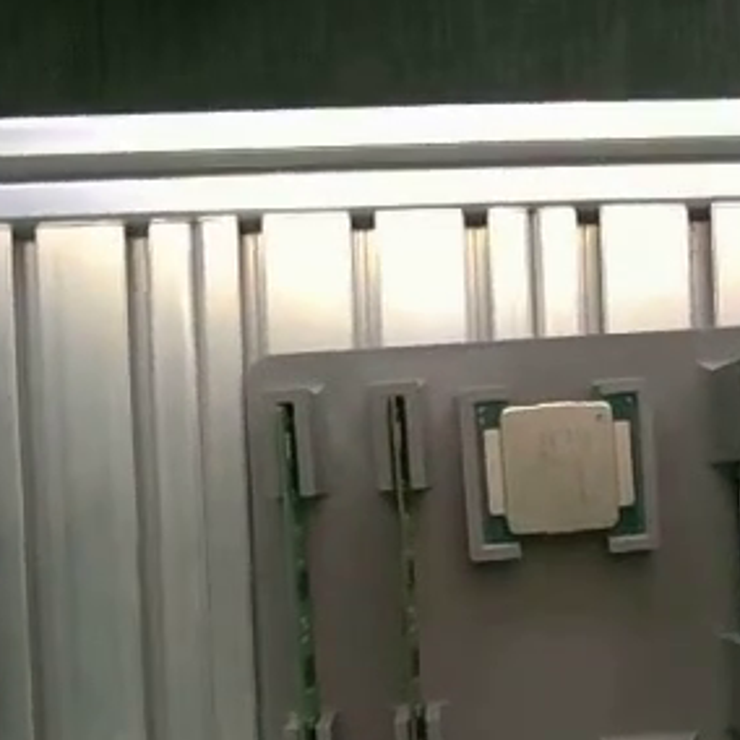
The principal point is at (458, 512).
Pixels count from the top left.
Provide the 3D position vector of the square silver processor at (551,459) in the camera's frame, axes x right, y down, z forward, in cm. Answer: (3.1, -1.8, 34.4)
